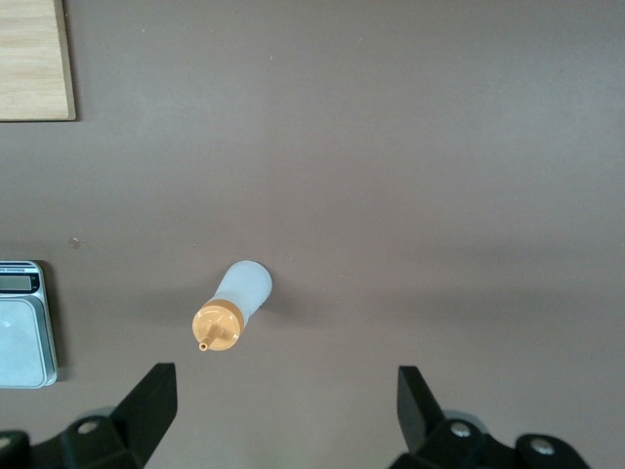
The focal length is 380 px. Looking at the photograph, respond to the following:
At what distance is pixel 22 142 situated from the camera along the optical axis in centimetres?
53.8

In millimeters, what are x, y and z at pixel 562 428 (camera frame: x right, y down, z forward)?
(385, 298, 581)

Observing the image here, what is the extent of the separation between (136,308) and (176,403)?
47.9cm

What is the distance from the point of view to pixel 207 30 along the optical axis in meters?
0.495

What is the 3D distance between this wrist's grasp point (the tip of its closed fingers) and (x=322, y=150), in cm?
39.6

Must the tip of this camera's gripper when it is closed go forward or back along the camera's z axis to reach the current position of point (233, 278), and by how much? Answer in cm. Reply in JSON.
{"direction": "forward", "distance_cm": 33.4}

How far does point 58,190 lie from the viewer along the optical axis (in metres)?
0.549

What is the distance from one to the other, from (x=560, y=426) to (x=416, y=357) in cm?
25.3

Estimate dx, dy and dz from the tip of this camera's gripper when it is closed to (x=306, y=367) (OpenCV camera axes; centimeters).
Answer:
(-0.3, 14.4, 42.0)

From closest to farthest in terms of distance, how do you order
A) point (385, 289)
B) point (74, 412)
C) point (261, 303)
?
1. point (261, 303)
2. point (385, 289)
3. point (74, 412)

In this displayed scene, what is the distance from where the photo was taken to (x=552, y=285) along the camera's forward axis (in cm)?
53.7

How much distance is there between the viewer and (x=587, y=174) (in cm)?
50.5

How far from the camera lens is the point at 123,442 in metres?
0.110

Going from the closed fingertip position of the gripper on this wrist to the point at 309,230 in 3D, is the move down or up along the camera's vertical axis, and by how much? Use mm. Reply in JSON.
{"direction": "up", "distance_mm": 68}

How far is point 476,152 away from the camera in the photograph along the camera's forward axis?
0.507 metres

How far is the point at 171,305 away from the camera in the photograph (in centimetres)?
57.5

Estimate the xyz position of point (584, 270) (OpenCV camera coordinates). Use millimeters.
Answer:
(382, 48, 530)

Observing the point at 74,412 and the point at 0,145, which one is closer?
the point at 0,145

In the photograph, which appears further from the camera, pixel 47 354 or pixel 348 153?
pixel 47 354

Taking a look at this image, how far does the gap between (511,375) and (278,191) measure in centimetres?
44.4

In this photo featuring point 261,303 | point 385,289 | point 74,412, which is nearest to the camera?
point 261,303

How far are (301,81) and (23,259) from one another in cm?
49.7

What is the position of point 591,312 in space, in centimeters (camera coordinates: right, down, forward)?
(40.0, 11.0, 54.1)

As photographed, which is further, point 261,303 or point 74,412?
point 74,412

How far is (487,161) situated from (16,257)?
27.86 inches

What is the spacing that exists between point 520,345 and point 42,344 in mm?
715

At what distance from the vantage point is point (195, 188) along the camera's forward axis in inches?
21.14
